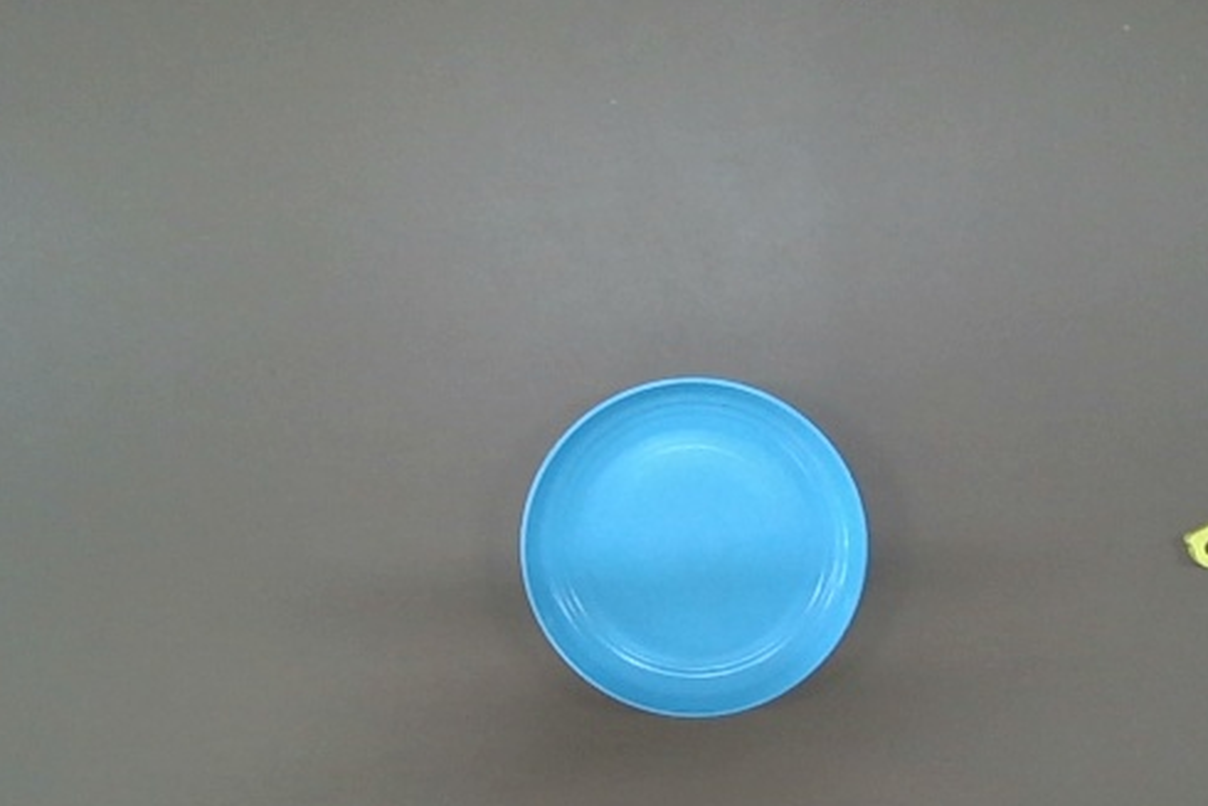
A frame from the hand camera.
1. narrower than 0.4 metres, the blue plate?
yes
2. How far from the camera would you say the blue plate is in meters? Digits only.
0.561
